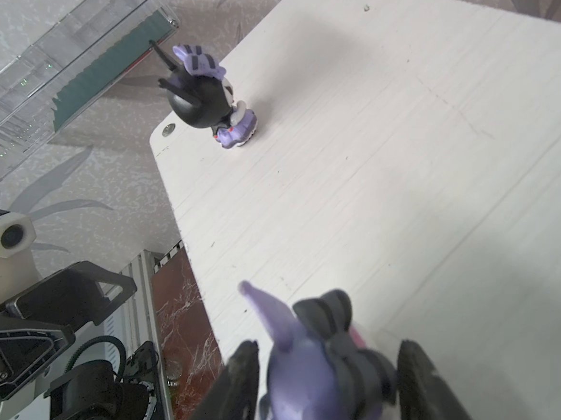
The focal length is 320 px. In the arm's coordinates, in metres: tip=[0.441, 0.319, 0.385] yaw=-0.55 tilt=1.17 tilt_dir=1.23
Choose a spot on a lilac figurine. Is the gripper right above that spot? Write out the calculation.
Lilac figurine: at (330, 381)
Where the gripper would land: (320, 354)
Gap right in the picture ≈ 0.008 m
Gap up in the picture ≈ -0.008 m
Picture right, in the arm's axes = (cos(yaw), sin(yaw)) = (cos(-0.55), sin(-0.55)) = (0.853, -0.523)
Picture up, in the arm's axes = (-sin(yaw), cos(yaw)) = (0.523, 0.853)
Move = gap right × picture right + gap up × picture up = 0.008 × (0.853, -0.523) + (-0.008) × (0.523, 0.853) = (0.003, -0.011) m
New position = tip + move = (0.441, 0.319) + (0.003, -0.011) = (0.444, 0.308) m
Distance to move = √(0.003² + (-0.011)²) = 0.011 m
Lined up (within 0.02 m)? 0.011 < 0.02, so yes
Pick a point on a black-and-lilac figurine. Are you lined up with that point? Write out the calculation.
Black-and-lilac figurine: at (199, 88)
Where the gripper would land: (320, 354)
Gap right in the picture ≈ -0.057 m
Gap up in the picture ≈ 0.116 m
Picture right, in the arm's axes = (cos(yaw), sin(yaw)) = (cos(-0.55), sin(-0.55)) = (0.853, -0.523)
Picture up, in the arm's axes = (-sin(yaw), cos(yaw)) = (0.523, 0.853)
Move = gap right × picture right + gap up × picture up = -0.057 × (0.853, -0.523) + 0.116 × (0.523, 0.853) = (0.012, 0.129) m
New position = tip + move = (0.441, 0.319) + (0.012, 0.129) = (0.453, 0.448) m
Distance to move = √(0.012² + 0.129²) = 0.130 m
Lined up (within 0.02 m)? 0.130 ≥ 0.02, so no
